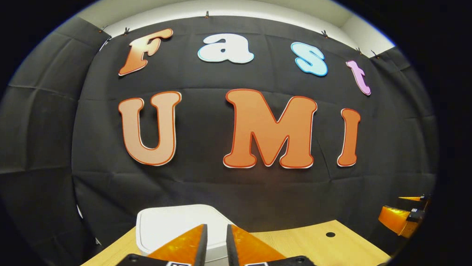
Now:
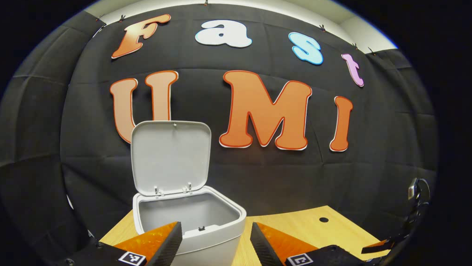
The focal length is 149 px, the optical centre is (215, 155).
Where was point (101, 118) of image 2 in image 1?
[110, 135]
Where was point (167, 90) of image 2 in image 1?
[171, 111]
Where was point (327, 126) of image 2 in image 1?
[334, 141]
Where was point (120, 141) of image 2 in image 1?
[129, 158]
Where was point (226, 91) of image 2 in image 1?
[229, 110]
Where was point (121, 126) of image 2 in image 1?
[129, 144]
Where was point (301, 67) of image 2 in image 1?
[305, 80]
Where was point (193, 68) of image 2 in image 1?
[197, 88]
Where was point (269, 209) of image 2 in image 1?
[276, 225]
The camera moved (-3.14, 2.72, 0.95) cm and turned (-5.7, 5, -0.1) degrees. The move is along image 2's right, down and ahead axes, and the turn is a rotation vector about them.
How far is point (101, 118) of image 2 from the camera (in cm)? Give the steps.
In image 1: (110, 135)
Lens distortion: too large to triangulate
Depth ≈ 50.7 cm
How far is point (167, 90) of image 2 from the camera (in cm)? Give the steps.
In image 1: (171, 111)
Lens distortion: too large to triangulate
Depth ≈ 48.0 cm
